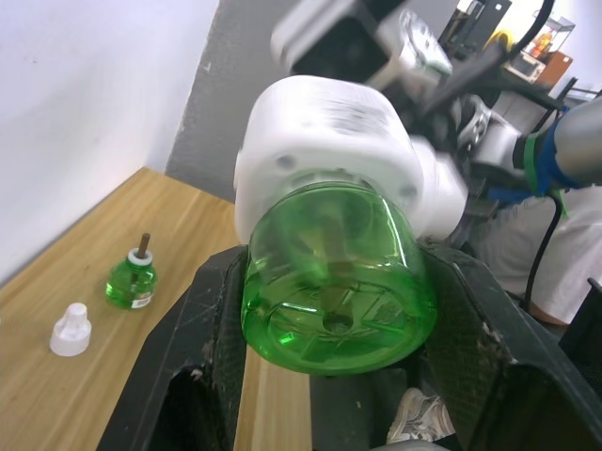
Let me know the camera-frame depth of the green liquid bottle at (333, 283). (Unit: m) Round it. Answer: 0.07 m
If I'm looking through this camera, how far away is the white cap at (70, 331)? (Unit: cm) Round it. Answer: 28 cm
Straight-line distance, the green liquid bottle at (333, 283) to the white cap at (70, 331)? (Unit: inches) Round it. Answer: 11 in
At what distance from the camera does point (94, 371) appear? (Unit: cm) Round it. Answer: 28 cm
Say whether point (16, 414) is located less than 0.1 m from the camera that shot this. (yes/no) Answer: no
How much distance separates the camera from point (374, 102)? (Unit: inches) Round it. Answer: 5 in
